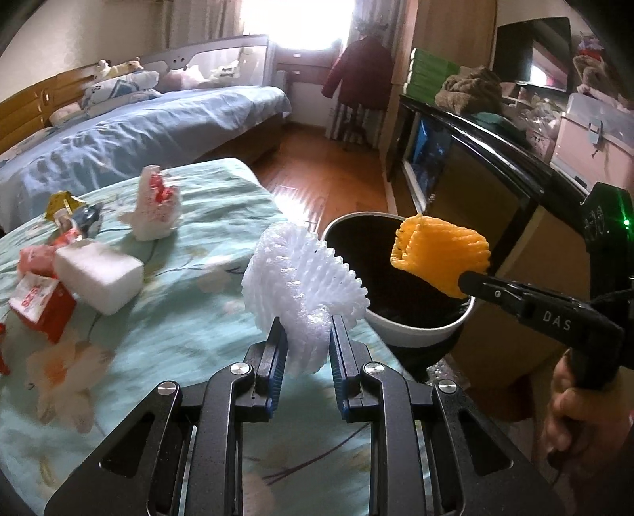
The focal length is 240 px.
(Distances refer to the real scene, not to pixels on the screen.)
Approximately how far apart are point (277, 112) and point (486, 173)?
4.943 feet

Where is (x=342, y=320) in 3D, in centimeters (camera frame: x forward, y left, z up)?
(11.0, -1.7, -2.7)

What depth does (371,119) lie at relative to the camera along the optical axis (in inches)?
80.51

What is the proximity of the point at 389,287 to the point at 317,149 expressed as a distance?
1.85 m

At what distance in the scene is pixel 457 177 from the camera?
46.5 cm

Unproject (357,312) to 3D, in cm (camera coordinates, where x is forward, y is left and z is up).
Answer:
(12.5, -2.7, -2.7)

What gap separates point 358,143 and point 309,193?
1295mm

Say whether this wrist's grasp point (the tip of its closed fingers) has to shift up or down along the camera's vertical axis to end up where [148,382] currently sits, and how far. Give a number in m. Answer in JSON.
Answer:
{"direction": "down", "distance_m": 0.046}

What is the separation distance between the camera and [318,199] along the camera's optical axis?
130.8 cm

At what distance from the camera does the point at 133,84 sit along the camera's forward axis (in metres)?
1.03

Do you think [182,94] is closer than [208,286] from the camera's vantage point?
No

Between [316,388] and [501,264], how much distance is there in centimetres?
36.6

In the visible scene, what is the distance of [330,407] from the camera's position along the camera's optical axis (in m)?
0.13

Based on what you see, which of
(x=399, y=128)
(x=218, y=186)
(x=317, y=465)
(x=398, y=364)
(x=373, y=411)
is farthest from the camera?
(x=399, y=128)

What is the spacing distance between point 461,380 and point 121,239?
59.8 centimetres

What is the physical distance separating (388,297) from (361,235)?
0.11 metres

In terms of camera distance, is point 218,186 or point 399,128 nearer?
point 218,186

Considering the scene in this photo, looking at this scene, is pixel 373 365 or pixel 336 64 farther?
pixel 336 64

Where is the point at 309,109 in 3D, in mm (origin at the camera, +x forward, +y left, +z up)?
(2244, -43, 1597)

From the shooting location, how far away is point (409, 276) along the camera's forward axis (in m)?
0.35

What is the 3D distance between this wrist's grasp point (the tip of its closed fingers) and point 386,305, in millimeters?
261

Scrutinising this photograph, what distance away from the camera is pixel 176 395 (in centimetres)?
6.1

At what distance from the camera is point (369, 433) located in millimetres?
120

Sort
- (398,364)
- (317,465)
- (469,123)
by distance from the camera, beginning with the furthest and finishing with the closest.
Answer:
(469,123), (398,364), (317,465)

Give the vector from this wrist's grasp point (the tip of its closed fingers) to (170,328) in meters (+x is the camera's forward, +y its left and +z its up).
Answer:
(0.027, 0.099, -0.015)

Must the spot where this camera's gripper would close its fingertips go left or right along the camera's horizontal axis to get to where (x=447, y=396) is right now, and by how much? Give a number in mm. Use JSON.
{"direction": "right", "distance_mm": 45}

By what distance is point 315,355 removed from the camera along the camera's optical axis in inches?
4.18
